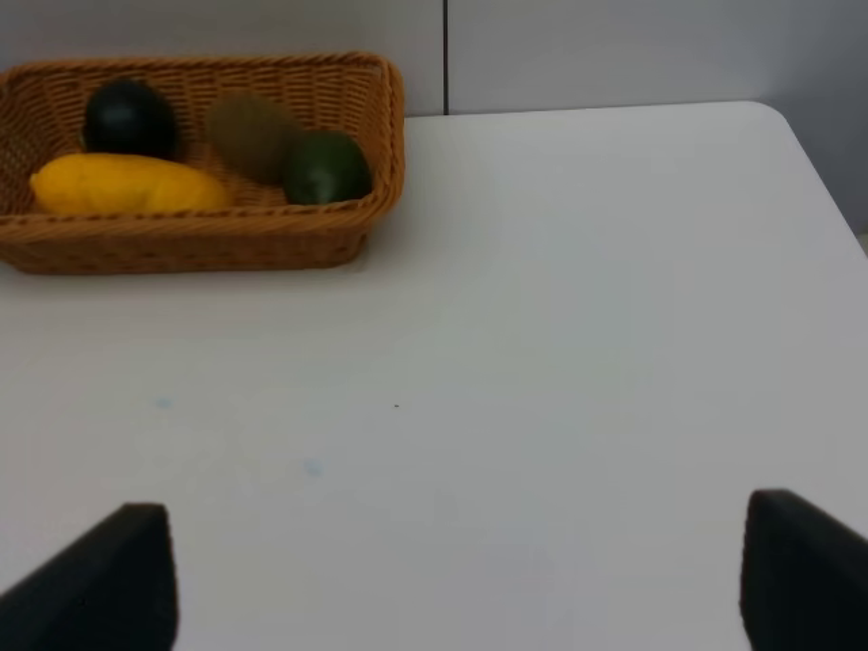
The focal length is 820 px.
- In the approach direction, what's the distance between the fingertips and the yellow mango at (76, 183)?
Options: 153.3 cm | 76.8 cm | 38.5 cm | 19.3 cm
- 38.5 cm
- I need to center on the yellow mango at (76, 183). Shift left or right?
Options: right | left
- left
